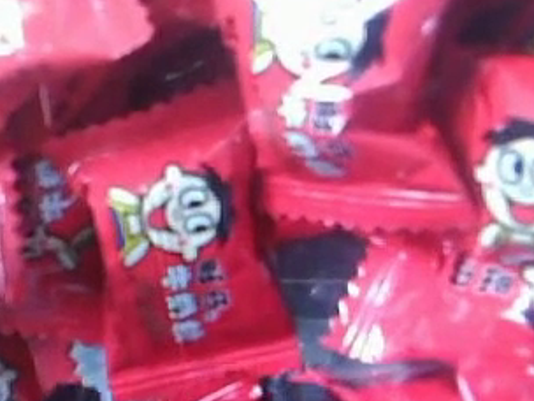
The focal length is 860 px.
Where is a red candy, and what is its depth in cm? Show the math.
Pixel: (187, 273)
Edges: (145, 113), (206, 372)
Apparent size = sqrt((206 - 145)^2 + (372 - 113)^2) = 266 px
Actual size: about 3.6 cm
Depth = focal length * actual size / apparent size = 860 * 3.6 / 266 = 11.6 cm
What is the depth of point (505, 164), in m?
0.09
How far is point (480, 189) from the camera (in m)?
0.10
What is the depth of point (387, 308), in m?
0.12
